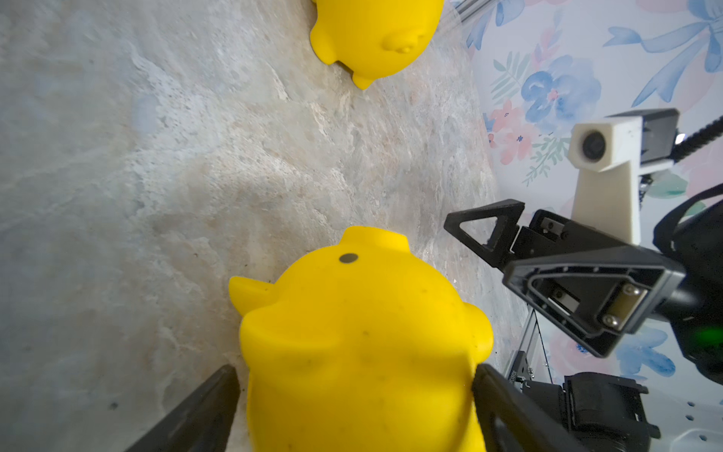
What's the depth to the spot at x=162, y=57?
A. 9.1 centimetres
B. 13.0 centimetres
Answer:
B
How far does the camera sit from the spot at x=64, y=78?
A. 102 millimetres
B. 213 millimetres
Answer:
A
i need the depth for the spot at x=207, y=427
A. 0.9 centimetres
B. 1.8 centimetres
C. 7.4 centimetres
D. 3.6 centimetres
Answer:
C
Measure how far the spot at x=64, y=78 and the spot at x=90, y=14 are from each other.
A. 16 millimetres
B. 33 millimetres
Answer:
B
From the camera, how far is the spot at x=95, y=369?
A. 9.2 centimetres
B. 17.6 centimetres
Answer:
A
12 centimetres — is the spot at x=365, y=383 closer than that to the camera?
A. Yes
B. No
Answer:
A
